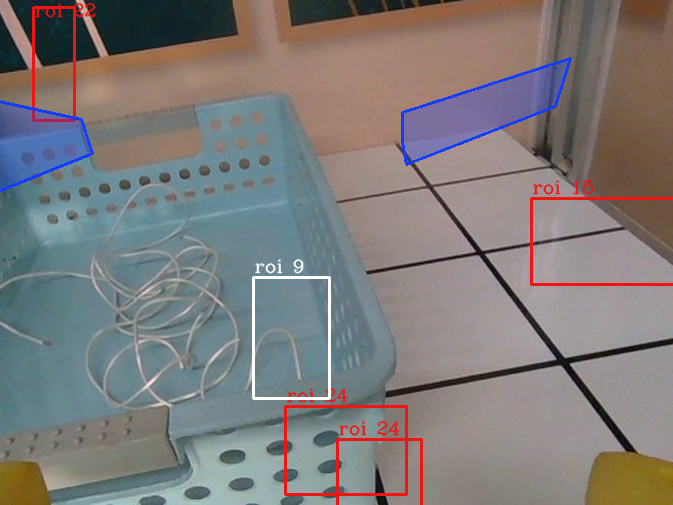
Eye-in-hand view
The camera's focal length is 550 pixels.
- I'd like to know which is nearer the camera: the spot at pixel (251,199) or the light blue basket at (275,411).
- The light blue basket at (275,411) sits closer.
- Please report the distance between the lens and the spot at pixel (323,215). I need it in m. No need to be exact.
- Around 0.24m.
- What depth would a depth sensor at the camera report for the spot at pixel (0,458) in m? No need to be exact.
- Close to 0.13m.
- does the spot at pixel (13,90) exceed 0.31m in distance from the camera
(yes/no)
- yes
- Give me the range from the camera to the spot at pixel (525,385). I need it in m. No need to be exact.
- It's about 0.25m away.
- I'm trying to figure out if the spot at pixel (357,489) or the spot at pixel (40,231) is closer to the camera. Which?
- Looks like the spot at pixel (357,489).
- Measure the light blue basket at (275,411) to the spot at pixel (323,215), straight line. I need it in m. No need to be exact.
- Straight line: 0.12m.
